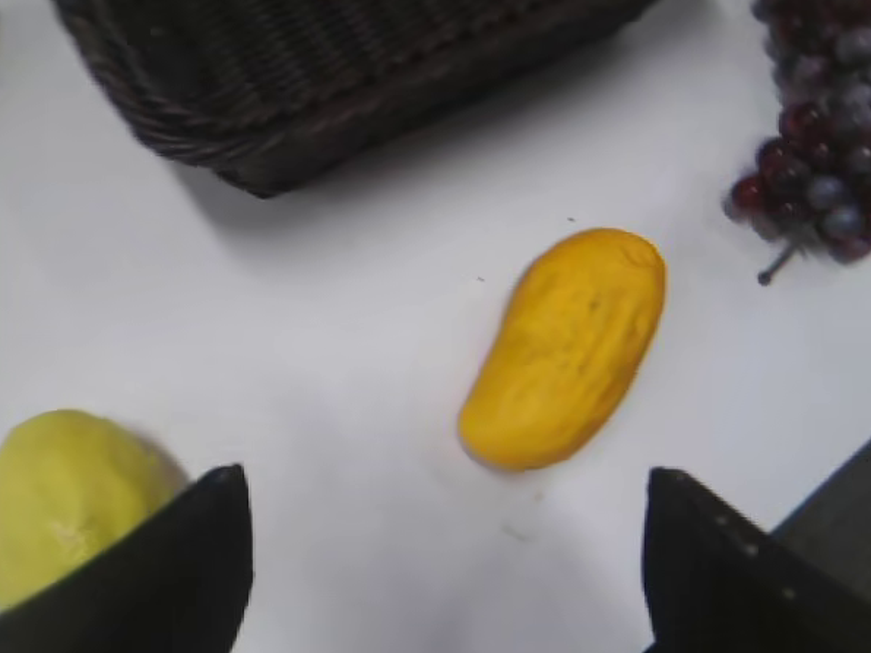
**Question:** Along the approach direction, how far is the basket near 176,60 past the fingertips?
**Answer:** 0.269 metres

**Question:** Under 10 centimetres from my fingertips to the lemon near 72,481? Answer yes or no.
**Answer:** No

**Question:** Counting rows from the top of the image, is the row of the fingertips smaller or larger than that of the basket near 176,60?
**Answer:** Larger

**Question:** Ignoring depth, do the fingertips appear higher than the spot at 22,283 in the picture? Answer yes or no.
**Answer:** No

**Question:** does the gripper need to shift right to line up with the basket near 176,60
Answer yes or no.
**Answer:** No

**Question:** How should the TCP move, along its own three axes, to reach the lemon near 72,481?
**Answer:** Left by 0.121 metres, then down by 0.057 metres, then forward by 0.102 metres

